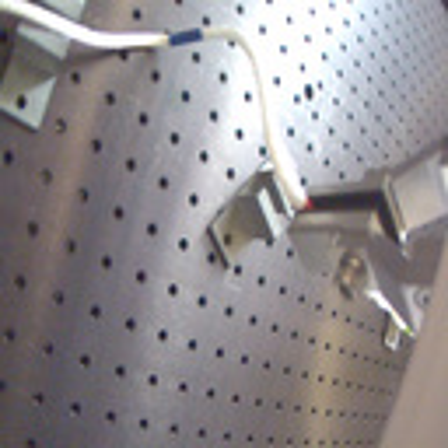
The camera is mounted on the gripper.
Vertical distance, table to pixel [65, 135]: 0.00 m
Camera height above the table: 0.22 m
